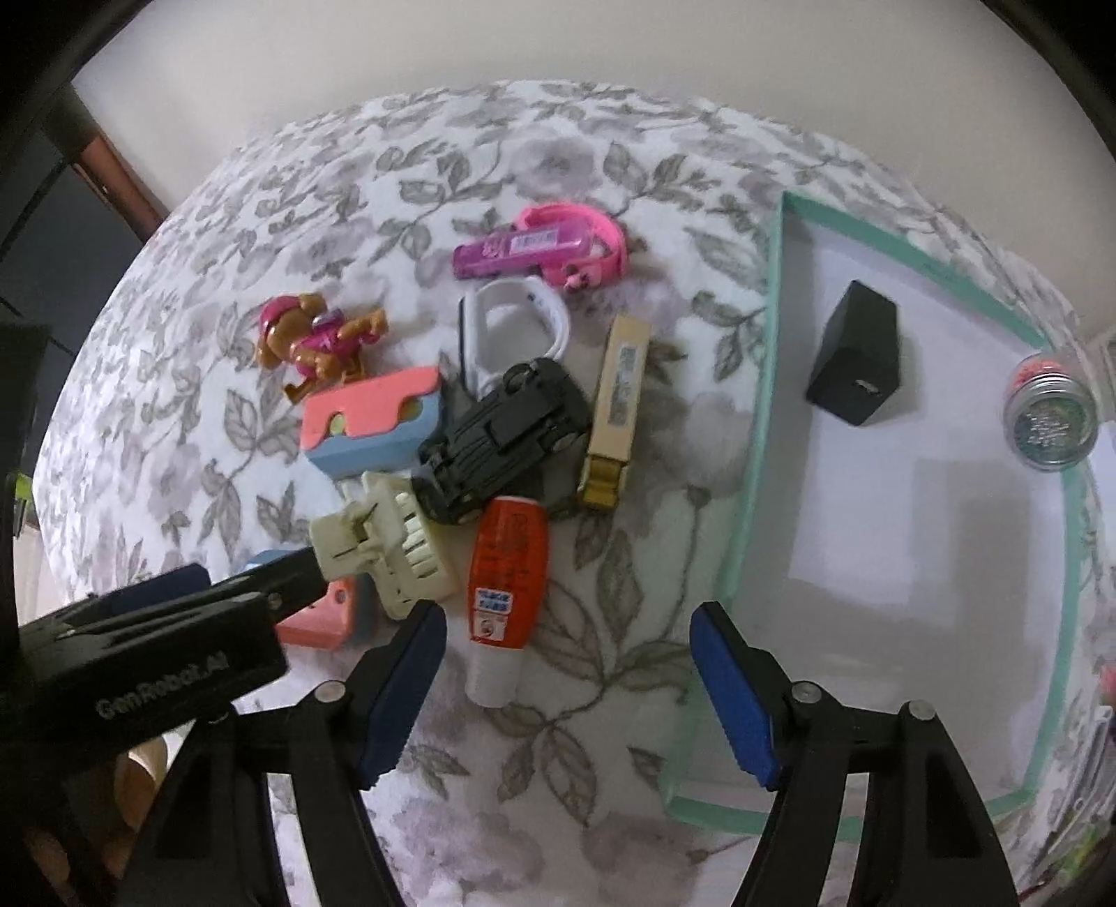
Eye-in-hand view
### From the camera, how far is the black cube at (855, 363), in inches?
5.2

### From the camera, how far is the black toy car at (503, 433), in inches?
5.9

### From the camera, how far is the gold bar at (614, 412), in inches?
6.1

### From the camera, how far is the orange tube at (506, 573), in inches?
5.6

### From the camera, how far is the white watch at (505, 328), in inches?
7.6

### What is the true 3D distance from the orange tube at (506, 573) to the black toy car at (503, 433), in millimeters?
49

